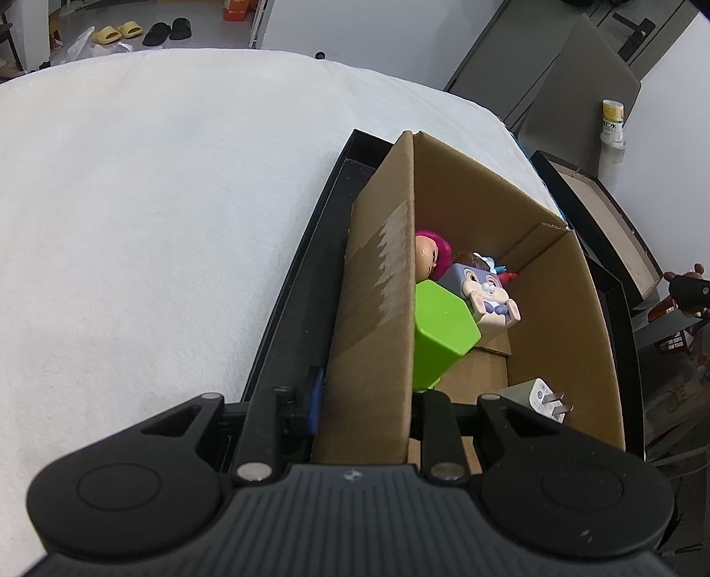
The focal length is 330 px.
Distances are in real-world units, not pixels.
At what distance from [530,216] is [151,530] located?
0.883 ft

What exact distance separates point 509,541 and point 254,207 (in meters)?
0.251

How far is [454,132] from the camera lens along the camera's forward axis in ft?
1.400

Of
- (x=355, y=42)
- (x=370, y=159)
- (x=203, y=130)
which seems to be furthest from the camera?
(x=355, y=42)

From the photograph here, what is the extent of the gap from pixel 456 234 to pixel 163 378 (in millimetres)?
227

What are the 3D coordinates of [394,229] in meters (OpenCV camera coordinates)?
(0.019, -0.029, 0.143)

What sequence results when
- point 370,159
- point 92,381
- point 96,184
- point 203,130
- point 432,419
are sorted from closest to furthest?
1. point 432,419
2. point 92,381
3. point 96,184
4. point 203,130
5. point 370,159

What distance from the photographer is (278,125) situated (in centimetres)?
30.0

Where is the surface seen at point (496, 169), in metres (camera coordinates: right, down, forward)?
(0.209, -0.180, 0.415)

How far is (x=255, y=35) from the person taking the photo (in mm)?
1145

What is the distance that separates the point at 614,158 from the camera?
63.8 cm

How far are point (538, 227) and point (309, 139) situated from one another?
0.230 meters

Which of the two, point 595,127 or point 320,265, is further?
point 595,127

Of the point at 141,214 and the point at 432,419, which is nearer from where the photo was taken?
the point at 432,419

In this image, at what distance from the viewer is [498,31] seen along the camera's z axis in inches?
40.00

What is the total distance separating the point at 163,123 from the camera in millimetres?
252

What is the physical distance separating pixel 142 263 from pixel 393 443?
191 mm

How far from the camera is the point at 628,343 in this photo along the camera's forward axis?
318 mm

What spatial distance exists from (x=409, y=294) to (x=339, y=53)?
1.523 meters

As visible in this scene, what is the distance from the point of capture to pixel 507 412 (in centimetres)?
8.2

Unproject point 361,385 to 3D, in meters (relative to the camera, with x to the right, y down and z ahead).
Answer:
(0.004, 0.035, 0.125)

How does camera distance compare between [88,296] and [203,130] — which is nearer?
[88,296]

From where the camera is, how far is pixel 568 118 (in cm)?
60.2
